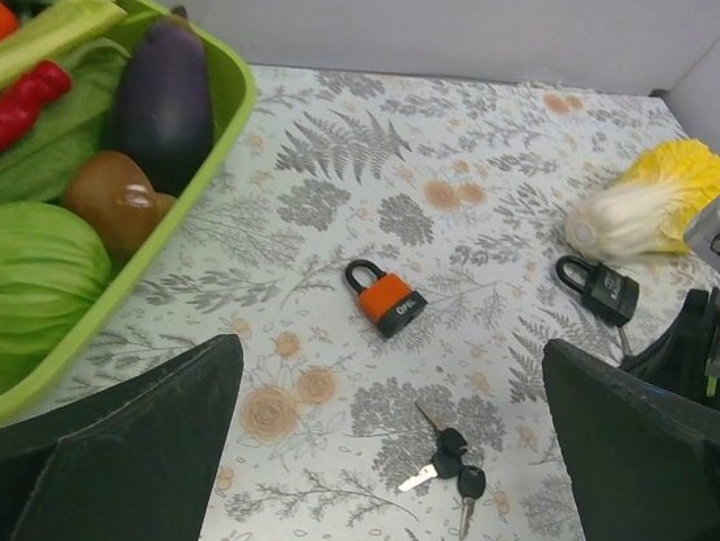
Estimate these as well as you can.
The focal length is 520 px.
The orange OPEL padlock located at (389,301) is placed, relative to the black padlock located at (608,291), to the left in this shot.
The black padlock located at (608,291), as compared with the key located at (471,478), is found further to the right in the image.
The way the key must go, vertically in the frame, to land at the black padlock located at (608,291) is up.
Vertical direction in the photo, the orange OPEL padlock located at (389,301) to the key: down.
